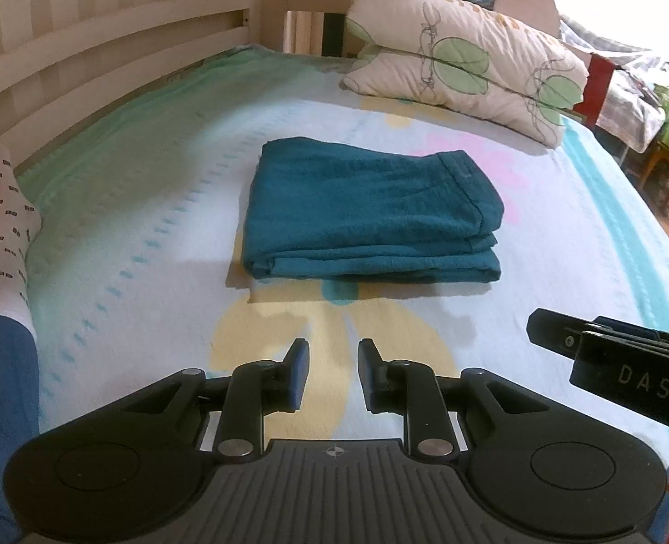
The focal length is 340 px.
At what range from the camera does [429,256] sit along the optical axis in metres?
0.344

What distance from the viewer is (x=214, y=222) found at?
15.27 inches

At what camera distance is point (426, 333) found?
0.980ft

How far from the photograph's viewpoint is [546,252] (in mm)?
392

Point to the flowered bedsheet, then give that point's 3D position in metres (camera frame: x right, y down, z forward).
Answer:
(147,258), at (-0.208, -0.015, 0.338)

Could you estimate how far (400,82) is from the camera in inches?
26.89

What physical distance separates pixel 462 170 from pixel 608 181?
0.533m

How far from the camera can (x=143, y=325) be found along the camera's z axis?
0.917 ft

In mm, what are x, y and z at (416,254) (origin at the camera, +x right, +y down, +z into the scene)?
(84, -18, 343)

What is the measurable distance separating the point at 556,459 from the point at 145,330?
0.316 metres

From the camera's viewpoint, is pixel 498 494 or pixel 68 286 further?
pixel 68 286

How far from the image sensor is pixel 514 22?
52.0cm

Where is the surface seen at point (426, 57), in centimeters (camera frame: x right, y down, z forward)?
(20.5, -47.6, 62.8)

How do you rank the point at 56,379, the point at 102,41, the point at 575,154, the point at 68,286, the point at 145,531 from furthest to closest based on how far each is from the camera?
the point at 575,154 > the point at 102,41 > the point at 68,286 > the point at 56,379 > the point at 145,531

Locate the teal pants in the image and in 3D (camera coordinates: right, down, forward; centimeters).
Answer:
[369,213], at (3.9, -6.5, 37.2)

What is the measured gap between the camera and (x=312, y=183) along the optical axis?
41.1 cm

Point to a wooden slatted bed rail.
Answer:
[87, 72]

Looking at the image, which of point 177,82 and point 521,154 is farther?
point 177,82

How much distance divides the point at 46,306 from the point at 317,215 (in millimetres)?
330

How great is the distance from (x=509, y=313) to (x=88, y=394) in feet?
1.353
